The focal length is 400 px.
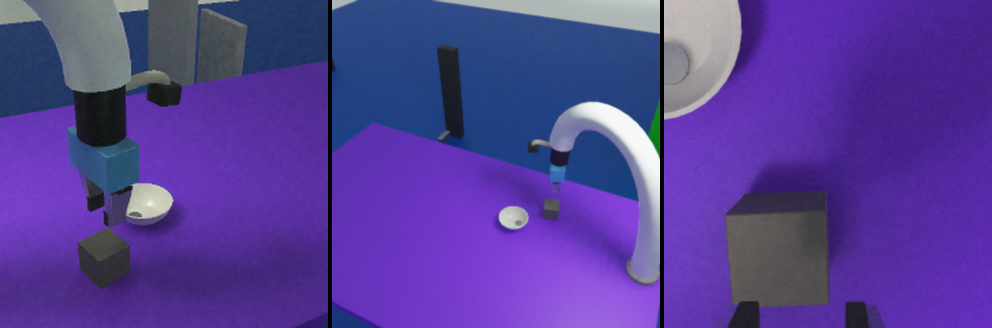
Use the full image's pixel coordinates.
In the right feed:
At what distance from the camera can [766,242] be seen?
0.20 metres

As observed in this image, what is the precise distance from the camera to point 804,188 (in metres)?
0.24

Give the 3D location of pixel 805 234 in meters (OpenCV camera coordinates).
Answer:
(-0.011, 0.035, 0.197)

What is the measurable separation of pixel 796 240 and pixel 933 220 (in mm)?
94

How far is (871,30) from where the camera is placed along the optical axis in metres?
0.23

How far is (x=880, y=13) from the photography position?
22.9cm

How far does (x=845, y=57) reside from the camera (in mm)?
233

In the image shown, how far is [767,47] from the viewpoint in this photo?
0.23m

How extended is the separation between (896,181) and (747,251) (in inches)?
3.88

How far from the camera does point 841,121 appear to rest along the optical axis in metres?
0.24

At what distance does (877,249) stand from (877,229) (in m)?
0.01

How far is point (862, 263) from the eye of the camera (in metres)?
0.25

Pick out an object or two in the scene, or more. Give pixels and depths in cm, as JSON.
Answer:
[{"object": "cube", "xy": [780, 249], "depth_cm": 19.8}, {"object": "coin", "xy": [668, 63], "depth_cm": 22.6}]

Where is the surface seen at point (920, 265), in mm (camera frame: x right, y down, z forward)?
(58, 64, 250)
